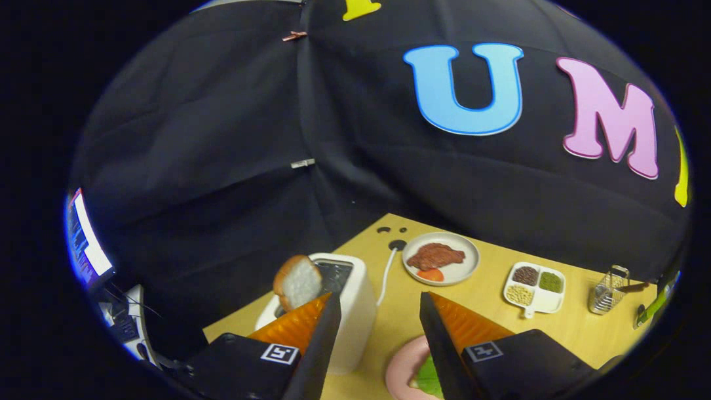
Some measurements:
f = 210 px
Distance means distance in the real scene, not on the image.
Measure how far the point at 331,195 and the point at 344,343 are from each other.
around 767 mm
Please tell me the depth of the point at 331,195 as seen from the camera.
around 944 mm
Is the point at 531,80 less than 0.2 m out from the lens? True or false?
false
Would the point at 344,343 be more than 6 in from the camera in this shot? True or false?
true
